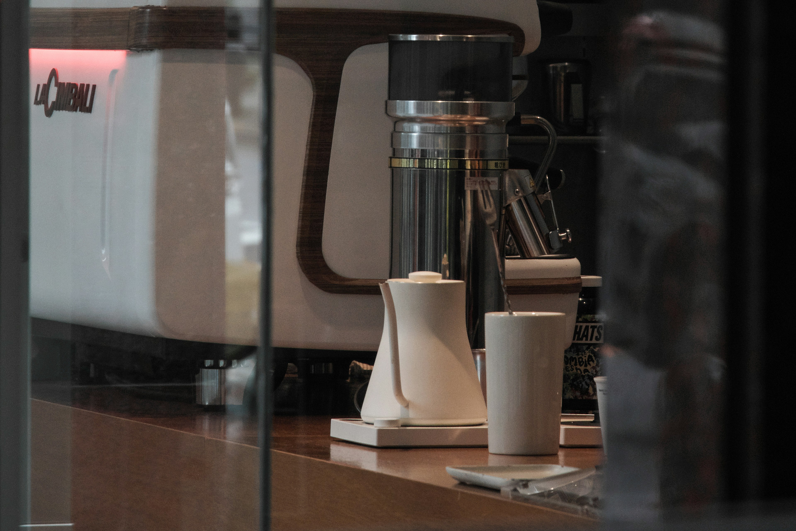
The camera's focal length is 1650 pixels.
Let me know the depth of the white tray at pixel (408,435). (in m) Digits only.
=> 1.88
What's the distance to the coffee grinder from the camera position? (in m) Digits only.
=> 2.02
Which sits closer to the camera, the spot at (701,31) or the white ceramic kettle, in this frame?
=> spot at (701,31)
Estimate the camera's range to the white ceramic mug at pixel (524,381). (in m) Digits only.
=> 1.81
